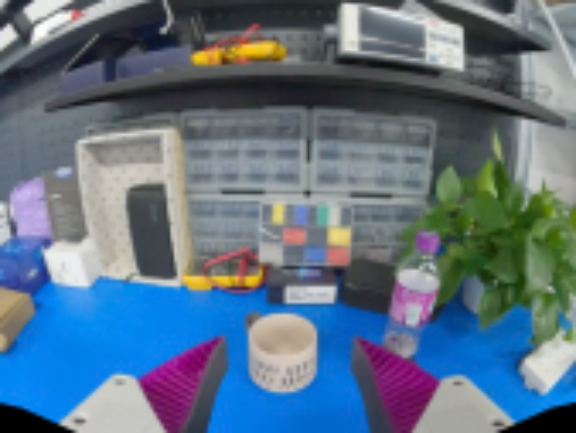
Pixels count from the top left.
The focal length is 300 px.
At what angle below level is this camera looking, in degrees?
20 degrees.

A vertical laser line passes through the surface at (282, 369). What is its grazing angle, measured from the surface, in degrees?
2 degrees.

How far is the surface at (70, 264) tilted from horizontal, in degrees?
88 degrees.

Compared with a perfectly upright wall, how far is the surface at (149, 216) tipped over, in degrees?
2 degrees.

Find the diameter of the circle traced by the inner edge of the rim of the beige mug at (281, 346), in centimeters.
8.7 centimeters.

